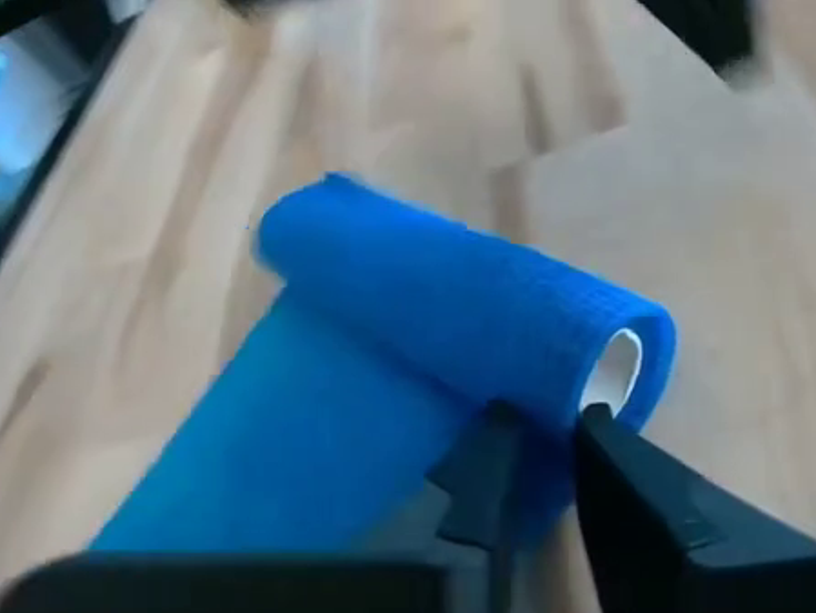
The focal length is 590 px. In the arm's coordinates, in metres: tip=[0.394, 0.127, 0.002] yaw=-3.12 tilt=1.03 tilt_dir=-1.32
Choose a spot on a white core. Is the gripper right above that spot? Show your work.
White core: pixel (622, 362)
Going straight down, the gripper lands at: (548, 425)
Gap right in the image ≈ 0.016 m
Gap up in the image ≈ 0.008 m
Image right, in the arm's axes = (cos(yaw), sin(yaw)) = (cos(-3.12), sin(-3.12)) = (-1.000, -0.022)
Image up, in the arm's axes = (-sin(yaw), cos(yaw)) = (0.022, -1.000)
Move = gap right * image right + gap up * image up = 0.016 * (-1.000, -0.022) + 0.008 * (0.022, -1.000) = (-0.016, -0.008) m
New position = tip + move = (0.394, 0.127) + (-0.016, -0.008) = (0.378, 0.119) m
Distance to move = sqrt((-0.016)^2 + (-0.008)^2) = 0.018 m
Lined up (within 0.02 m)? 0.018 < 0.02, so yes
